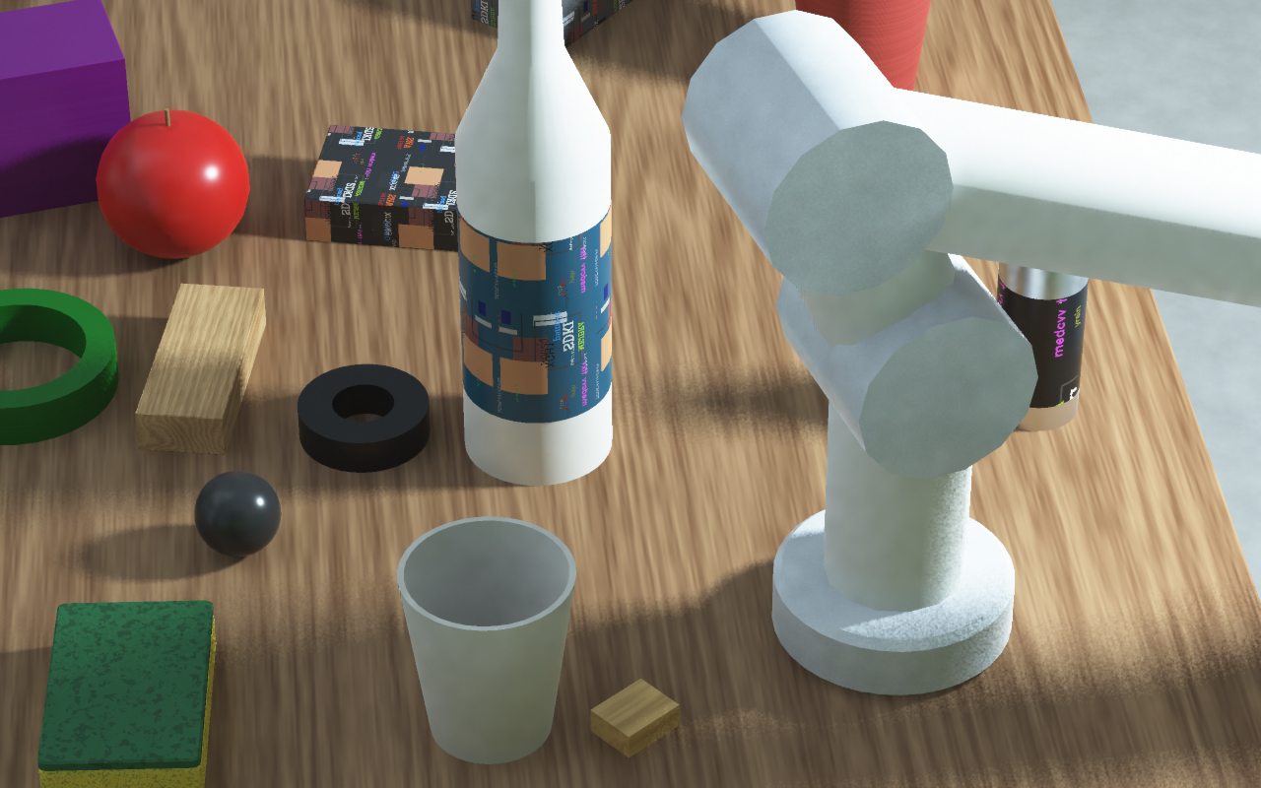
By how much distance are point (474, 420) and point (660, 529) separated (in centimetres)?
11.2

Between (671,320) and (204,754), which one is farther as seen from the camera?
(671,320)

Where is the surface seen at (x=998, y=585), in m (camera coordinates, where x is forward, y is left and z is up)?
(1.883, -0.176, -0.092)

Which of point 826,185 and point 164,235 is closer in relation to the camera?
point 826,185

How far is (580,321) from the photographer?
1.949 m

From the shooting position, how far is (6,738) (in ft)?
6.067

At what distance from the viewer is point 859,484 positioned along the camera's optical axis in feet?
6.004

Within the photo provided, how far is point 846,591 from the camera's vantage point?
6.144ft

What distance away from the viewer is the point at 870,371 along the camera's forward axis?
5.765 ft

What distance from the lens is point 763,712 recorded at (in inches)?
73.34

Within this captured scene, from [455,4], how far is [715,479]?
1.597 ft

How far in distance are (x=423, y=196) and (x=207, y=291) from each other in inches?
5.46

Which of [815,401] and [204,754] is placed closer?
[204,754]

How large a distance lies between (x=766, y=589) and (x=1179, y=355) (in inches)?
68.91

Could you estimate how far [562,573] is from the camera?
71.60 inches

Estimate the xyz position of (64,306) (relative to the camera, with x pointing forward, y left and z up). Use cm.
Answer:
(208.5, 30.0, 4.6)

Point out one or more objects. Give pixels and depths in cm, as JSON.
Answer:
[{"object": "box", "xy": [384, 189], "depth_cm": 216.5}, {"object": "cup", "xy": [488, 667], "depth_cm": 178.7}]

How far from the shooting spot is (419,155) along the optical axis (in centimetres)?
219.3
